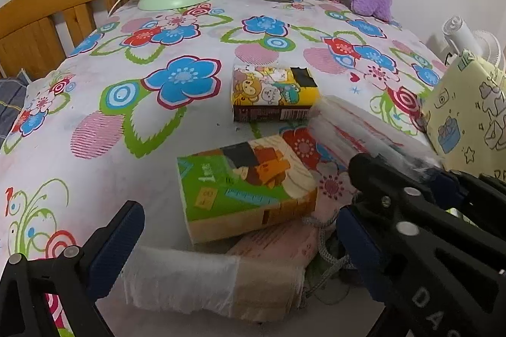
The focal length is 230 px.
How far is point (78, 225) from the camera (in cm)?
12.6
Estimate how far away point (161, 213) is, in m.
0.14
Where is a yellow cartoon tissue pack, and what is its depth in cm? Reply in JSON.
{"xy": [265, 93], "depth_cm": 18.2}
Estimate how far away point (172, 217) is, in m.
0.14
